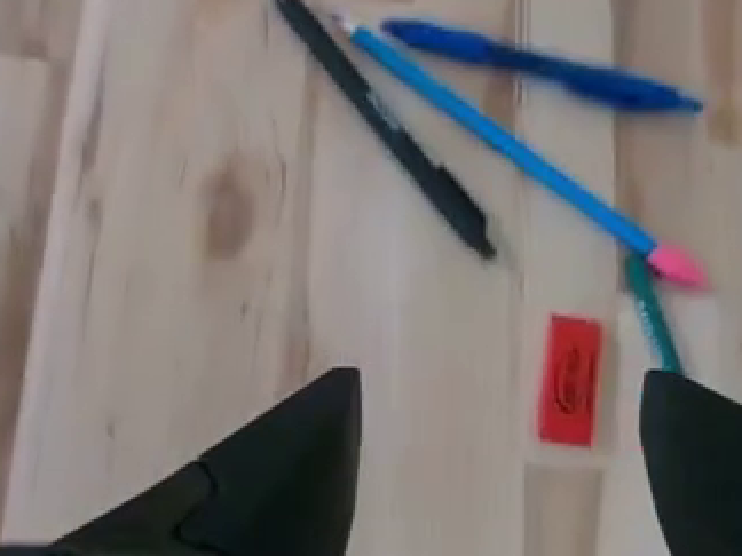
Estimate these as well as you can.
If a cursor that belongs on the blue pen seen at column 546, row 69 sat on the black pen seen at column 385, row 117 instead, which way would it be off, right or left?
left
Which piece, left or right, would the red eraser land in if the picture were sliced top to bottom at a point between the red eraser and the black pen seen at column 385, row 117?
right
Turn the image a quarter turn counterclockwise. Which of the red eraser or the black pen seen at column 385, row 117 would then be further right?
the red eraser
